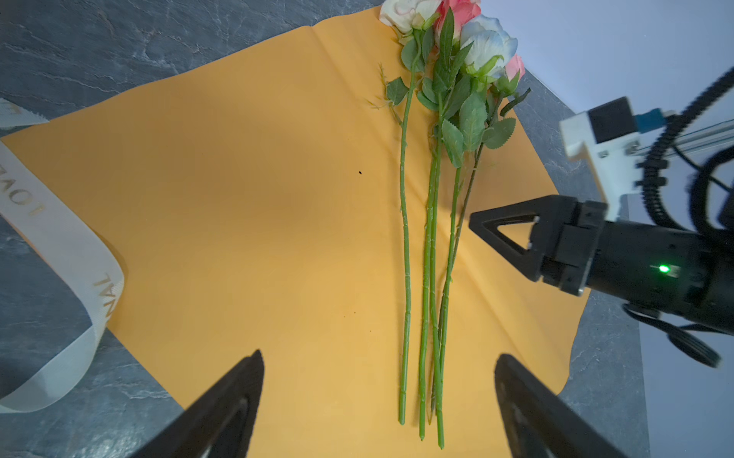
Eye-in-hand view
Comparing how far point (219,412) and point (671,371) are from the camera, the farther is point (671,371).
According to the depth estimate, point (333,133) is 28.0 cm from the camera.
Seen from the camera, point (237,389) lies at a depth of 8.2 cm.
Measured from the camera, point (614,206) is 20.4 cm away.
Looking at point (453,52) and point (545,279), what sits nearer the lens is point (545,279).
